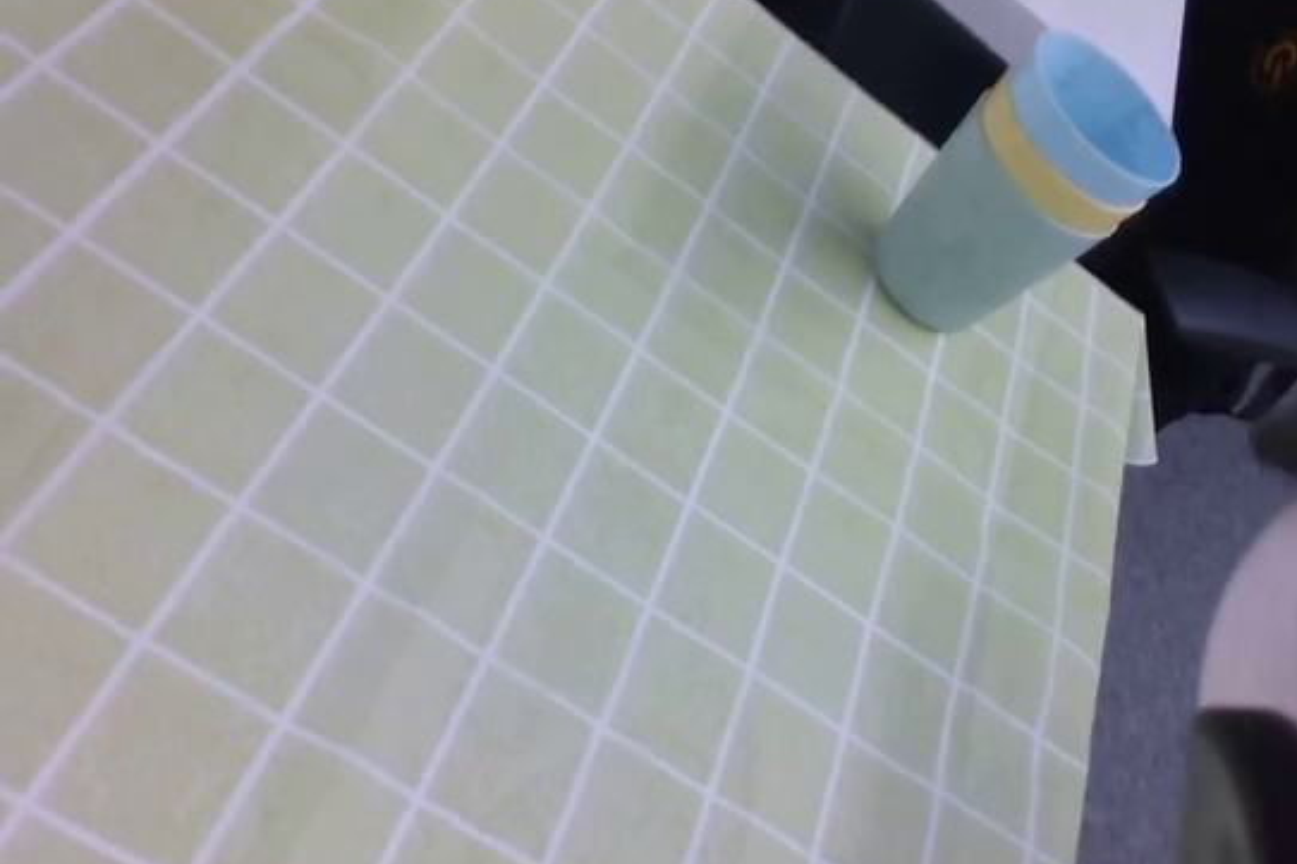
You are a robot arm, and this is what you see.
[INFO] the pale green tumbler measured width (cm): 7
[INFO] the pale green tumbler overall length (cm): 12
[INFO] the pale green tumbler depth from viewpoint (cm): 53
